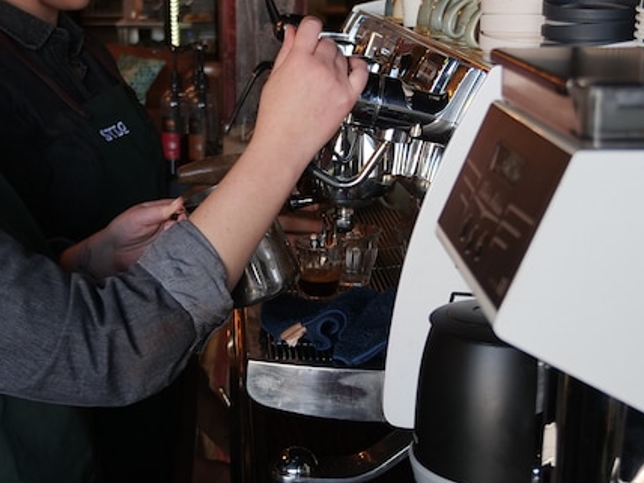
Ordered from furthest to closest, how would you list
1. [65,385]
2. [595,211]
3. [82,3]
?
[82,3]
[65,385]
[595,211]

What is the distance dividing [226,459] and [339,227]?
0.47 meters

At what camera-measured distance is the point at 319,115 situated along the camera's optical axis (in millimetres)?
926

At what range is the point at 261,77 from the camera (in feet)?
8.75

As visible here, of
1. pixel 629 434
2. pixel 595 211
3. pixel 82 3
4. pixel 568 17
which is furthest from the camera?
pixel 82 3

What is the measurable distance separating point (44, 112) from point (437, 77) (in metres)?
0.68

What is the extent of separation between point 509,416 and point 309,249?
0.78 meters

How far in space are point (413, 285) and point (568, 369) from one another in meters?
0.39

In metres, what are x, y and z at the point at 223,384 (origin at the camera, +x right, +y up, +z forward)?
(-0.15, -0.22, 1.56)

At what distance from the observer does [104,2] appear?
10648 millimetres

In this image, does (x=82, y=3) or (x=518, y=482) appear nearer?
(x=518, y=482)

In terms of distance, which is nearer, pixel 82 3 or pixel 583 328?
pixel 583 328

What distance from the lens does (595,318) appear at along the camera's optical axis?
59 centimetres

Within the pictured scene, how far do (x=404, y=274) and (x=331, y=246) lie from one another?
0.62m

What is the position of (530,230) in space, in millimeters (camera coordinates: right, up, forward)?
(118, 7, 598)

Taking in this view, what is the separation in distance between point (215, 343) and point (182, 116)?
142 cm

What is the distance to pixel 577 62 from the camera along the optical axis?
2.13 feet

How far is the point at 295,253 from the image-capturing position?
1.57m

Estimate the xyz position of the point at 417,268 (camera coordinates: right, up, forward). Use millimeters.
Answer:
(88, -25, 972)

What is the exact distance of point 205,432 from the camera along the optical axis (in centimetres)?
144

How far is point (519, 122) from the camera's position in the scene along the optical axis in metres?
0.67

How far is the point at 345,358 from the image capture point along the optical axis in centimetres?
124

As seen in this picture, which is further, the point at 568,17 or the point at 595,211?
the point at 568,17
